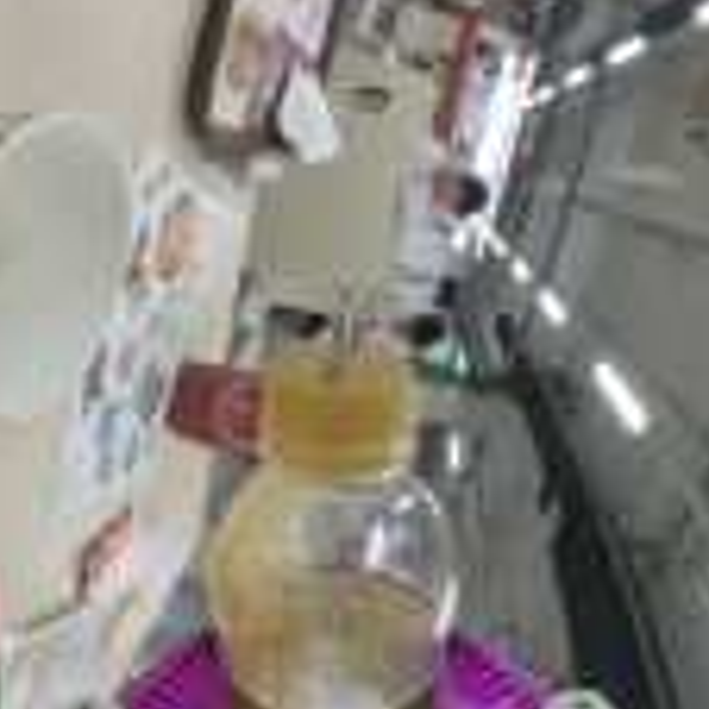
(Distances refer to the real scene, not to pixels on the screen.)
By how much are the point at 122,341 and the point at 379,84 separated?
535 millimetres

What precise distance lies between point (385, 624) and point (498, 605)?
248.81 inches

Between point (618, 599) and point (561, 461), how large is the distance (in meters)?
1.941

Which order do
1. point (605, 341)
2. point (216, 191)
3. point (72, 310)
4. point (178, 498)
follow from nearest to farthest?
point (72, 310) < point (216, 191) < point (178, 498) < point (605, 341)

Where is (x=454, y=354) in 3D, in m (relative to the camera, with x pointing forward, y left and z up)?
(7.901, -1.459, 0.018)

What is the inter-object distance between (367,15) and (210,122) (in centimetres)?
252.1

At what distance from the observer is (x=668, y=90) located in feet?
15.024

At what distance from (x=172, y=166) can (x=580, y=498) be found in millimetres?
4832

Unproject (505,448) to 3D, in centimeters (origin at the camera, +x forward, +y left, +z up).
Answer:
(724.2, -207.0, -125.4)

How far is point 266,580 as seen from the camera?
3.42 inches

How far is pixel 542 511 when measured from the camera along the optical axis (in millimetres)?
4981

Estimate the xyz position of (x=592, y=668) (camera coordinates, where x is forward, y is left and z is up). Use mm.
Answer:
(3038, -1668, -2091)

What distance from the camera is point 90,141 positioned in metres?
0.120

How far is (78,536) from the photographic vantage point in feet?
0.955

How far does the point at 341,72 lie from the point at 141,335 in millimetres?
496

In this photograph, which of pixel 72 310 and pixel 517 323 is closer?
pixel 72 310

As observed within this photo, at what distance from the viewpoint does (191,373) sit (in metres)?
0.412

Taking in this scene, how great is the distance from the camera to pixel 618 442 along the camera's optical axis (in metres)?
4.845

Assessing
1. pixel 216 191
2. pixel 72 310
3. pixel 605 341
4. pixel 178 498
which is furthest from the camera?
pixel 605 341

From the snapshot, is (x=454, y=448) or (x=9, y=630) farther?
(x=454, y=448)

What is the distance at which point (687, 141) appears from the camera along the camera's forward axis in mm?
3692

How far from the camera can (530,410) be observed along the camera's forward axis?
6.328 m

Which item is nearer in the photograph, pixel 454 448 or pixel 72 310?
pixel 72 310
